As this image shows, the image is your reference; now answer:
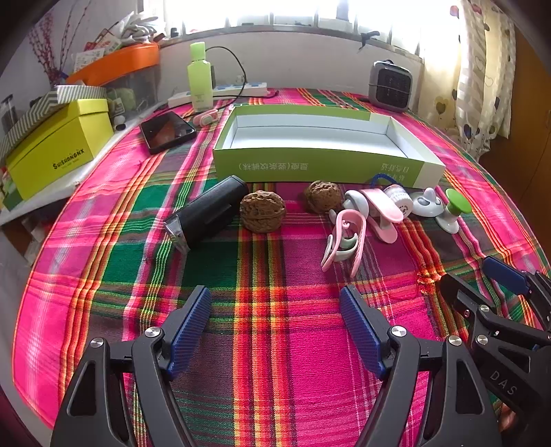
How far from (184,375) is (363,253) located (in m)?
0.139

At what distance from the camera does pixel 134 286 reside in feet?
0.402

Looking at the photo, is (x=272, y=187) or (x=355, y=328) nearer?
(x=355, y=328)

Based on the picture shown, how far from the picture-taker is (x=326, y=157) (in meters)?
0.169

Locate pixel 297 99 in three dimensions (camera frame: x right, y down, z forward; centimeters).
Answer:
(5.0, -30.4, 41.1)

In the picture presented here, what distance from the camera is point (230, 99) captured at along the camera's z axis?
42.3cm

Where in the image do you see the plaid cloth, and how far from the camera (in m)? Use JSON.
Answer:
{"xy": [275, 344], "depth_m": 0.103}

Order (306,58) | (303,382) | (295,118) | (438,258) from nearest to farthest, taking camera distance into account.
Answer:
1. (303,382)
2. (438,258)
3. (295,118)
4. (306,58)

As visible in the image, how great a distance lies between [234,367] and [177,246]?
0.084 metres

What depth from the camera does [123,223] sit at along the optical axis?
0.532 ft

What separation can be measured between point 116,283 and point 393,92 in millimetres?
637

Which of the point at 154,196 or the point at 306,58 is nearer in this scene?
the point at 154,196

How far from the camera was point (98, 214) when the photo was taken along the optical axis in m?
0.170

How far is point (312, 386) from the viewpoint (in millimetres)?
86

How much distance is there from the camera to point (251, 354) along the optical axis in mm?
99

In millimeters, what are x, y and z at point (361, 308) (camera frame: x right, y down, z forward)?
(39, 35, 88)

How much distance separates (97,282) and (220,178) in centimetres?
14.2

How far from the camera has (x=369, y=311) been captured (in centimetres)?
8.5
